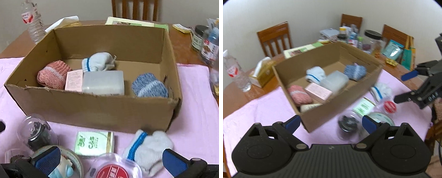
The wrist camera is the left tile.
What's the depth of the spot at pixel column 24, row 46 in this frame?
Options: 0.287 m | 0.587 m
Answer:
0.587 m
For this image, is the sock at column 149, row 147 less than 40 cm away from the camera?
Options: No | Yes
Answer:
Yes
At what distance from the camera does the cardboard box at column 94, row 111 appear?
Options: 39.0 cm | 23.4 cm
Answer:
23.4 cm
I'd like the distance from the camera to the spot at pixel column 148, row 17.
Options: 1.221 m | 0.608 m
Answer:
1.221 m
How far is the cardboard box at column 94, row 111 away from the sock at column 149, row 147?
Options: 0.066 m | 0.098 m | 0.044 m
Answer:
0.098 m
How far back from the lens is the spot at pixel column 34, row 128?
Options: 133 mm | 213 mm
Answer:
213 mm
